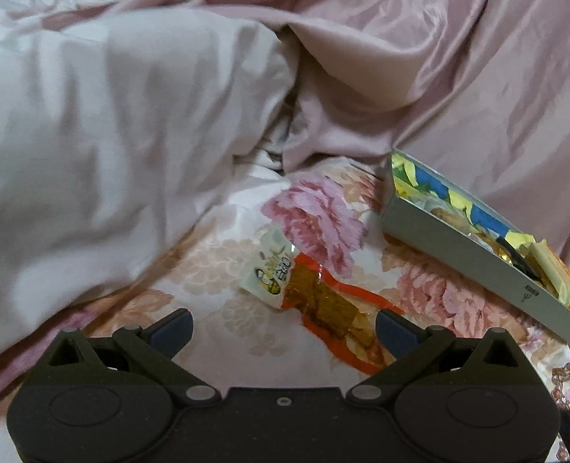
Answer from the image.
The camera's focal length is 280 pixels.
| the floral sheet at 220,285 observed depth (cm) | 22 |
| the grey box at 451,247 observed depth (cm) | 22 |
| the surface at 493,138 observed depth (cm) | 44 |
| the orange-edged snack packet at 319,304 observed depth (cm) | 23 |
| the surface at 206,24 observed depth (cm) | 17 |
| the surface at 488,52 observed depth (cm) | 31 |
